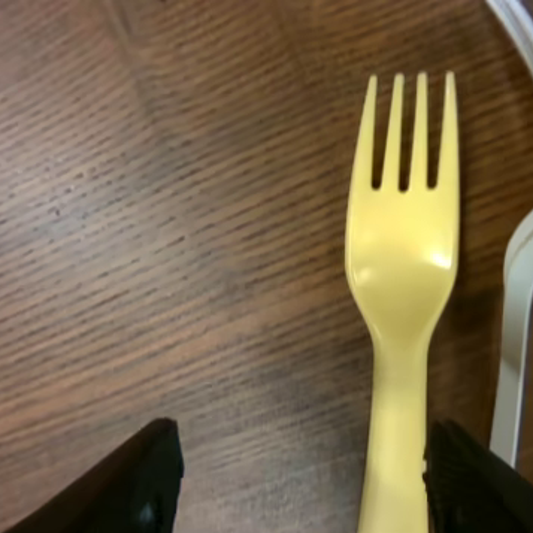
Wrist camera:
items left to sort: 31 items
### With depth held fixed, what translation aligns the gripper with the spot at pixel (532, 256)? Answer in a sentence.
Getting the TCP in line with the spot at pixel (532, 256) takes 2.1 inches right and 1.0 inches up.

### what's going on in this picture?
a pale yellow fork lies on a brown wood-grain table, with part of a white utensil to its right and dark gripper tips at the bottom edge.

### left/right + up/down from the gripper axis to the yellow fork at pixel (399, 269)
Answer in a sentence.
Lining the jaws up with the yellow fork at pixel (399, 269) requires a translation of 0.9 inches right and 0.9 inches up.

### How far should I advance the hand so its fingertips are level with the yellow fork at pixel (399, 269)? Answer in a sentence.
The gripper's remaining advance to be level with the yellow fork at pixel (399, 269) is 1.1 inches.

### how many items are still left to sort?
31 items

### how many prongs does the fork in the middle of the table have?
it has four prongs.

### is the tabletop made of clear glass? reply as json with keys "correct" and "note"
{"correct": false, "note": "the tabletop has a brown wood grain, it isn't clear glass"}

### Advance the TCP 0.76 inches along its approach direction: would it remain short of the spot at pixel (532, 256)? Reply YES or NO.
YES

